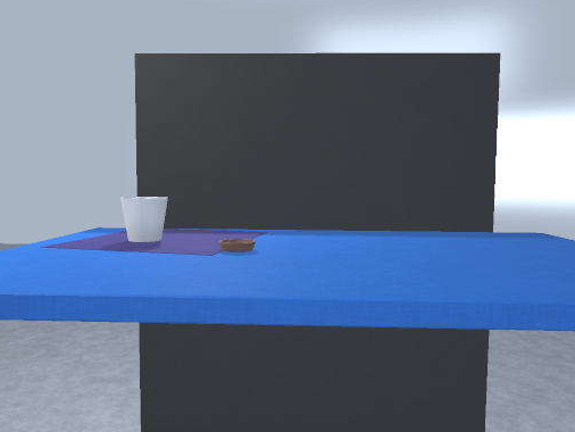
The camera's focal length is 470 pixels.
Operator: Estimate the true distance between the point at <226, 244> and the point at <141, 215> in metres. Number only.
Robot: 0.200
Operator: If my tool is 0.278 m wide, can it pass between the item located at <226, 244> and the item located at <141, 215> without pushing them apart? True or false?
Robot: false
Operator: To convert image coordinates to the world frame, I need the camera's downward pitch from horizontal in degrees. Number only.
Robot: 5
